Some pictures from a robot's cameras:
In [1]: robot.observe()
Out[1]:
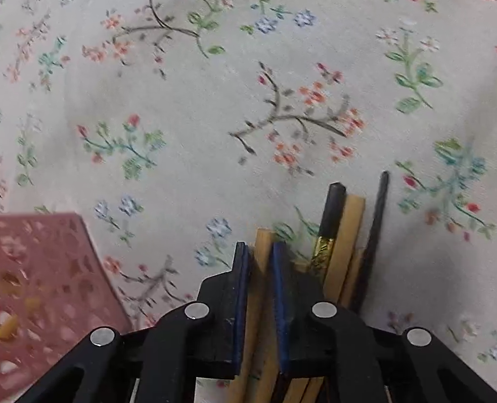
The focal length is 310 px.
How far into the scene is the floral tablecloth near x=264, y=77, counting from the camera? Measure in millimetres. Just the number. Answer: 126
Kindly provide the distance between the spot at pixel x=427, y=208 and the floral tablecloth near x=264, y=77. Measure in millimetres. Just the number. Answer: 90
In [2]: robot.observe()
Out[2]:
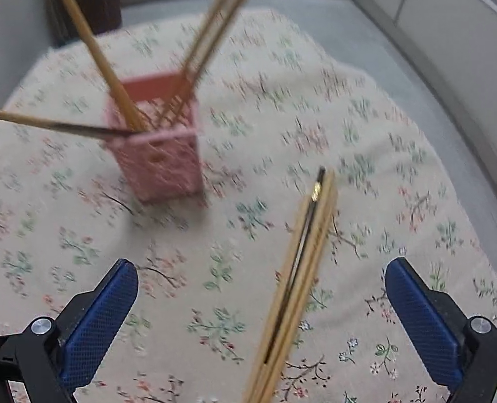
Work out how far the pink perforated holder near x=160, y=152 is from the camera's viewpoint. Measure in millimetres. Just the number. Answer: 228
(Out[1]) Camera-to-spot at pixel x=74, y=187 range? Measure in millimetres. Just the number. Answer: 150
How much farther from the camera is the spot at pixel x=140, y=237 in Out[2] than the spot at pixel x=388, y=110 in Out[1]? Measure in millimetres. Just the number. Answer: 162
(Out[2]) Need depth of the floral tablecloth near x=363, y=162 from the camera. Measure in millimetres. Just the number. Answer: 321
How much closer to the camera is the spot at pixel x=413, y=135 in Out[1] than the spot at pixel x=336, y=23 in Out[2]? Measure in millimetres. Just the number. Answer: 856
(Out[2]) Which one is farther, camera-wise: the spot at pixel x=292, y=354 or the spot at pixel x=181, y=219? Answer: spot at pixel x=181, y=219
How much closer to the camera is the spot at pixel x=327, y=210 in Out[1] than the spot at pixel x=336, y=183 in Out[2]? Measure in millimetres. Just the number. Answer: 192
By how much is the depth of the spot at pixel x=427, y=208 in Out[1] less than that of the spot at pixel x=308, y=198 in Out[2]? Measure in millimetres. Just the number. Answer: 189
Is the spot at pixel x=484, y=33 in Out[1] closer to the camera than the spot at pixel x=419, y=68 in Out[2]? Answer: yes
